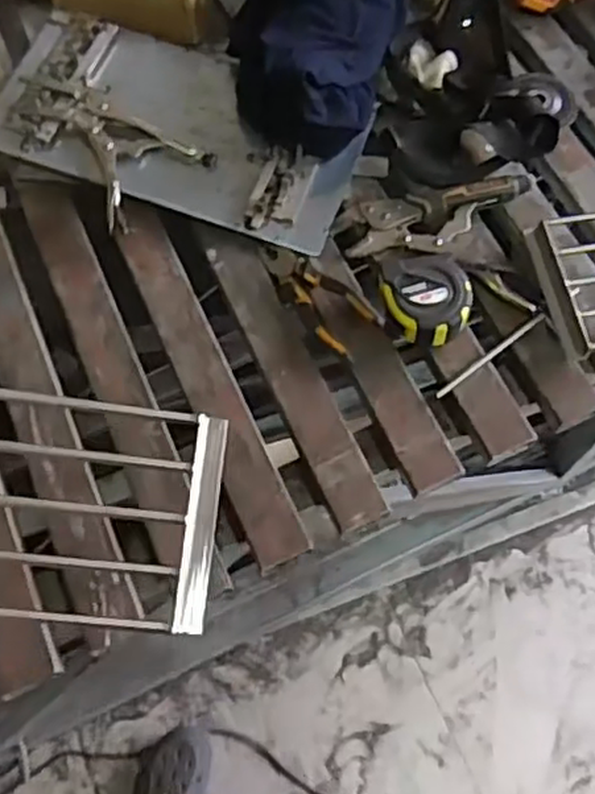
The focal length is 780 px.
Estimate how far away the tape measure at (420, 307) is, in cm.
75.8
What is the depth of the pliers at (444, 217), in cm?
81.1
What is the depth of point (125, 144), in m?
0.810
